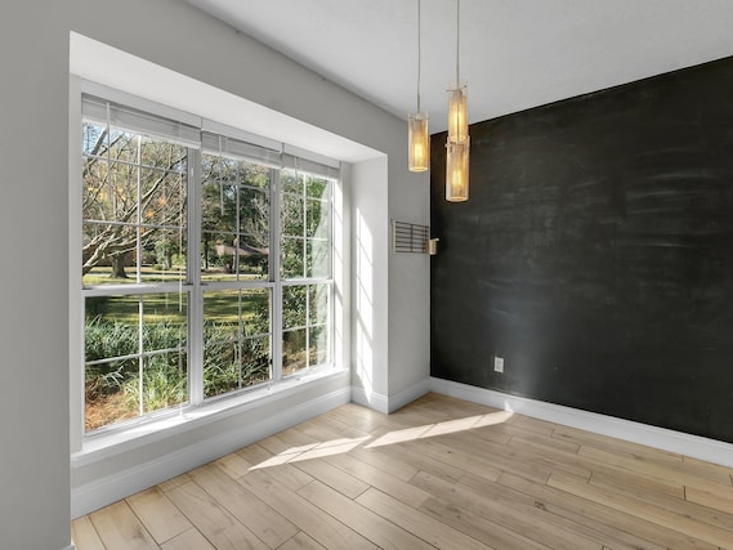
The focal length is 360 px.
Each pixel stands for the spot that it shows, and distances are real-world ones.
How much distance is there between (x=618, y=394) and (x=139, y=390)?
3.37m

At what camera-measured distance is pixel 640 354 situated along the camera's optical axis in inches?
104

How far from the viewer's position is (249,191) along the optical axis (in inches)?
109

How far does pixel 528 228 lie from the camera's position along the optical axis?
10.2ft

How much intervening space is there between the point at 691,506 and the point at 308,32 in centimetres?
341

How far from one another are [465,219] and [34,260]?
310 cm

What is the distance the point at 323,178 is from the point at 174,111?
4.27 ft

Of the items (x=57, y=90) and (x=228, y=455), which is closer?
(x=57, y=90)

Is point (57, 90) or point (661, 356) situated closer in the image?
point (57, 90)

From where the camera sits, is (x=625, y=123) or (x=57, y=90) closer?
(x=57, y=90)

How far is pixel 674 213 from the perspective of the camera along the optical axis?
2488mm

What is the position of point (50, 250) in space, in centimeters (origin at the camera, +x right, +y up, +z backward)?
(-133, 10, -152)

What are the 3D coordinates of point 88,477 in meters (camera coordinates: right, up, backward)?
(-1.47, -1.07, -1.90)

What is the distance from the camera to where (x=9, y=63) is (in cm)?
140

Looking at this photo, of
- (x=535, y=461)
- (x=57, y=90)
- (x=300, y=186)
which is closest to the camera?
(x=57, y=90)

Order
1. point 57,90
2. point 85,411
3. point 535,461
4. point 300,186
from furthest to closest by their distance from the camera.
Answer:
point 300,186 → point 535,461 → point 85,411 → point 57,90

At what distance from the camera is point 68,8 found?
5.00ft

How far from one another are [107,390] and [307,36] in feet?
7.84

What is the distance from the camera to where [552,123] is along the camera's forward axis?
9.75ft

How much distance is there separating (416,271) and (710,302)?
85.0 inches

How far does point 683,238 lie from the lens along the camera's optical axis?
8.08 ft

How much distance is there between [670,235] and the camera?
8.21ft

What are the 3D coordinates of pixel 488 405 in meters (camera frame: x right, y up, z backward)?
(1.14, -1.21, -3.33)
